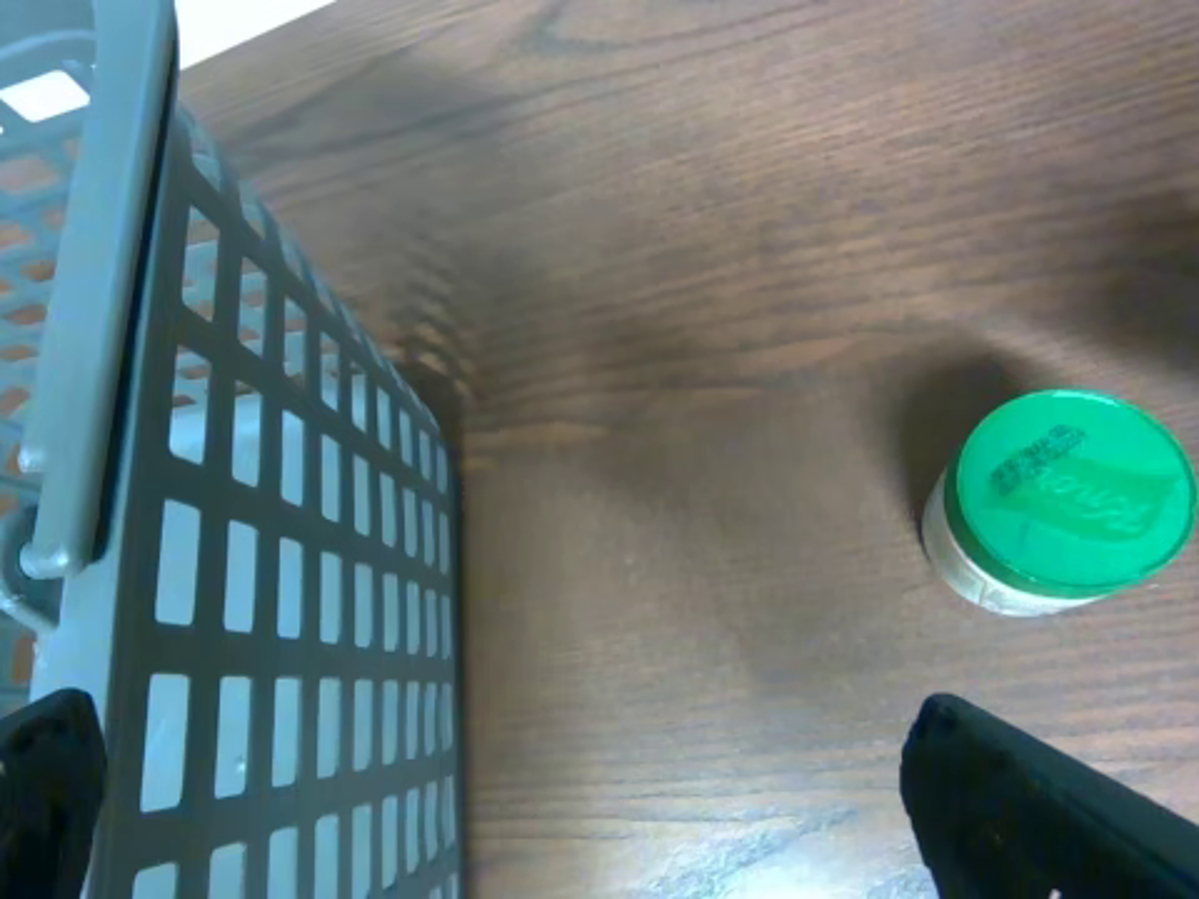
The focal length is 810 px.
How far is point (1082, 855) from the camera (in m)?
0.066
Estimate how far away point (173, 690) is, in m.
0.168
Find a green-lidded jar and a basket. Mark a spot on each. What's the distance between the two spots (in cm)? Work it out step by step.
Green-lidded jar: pixel (1062, 508), depth ~ 24.9 cm
Basket: pixel (41, 360), depth ~ 13.4 cm
Offset in the image plane ~ 25.2 cm
Depth offset = 24.9 - 13.4 = 11.5 cm
Straight-line distance = sqrt(offset in the image plane**2 + depth offset**2) = sqrt(25.2**2 + 11.5**2) = 27.7 cm
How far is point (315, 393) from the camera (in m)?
0.243
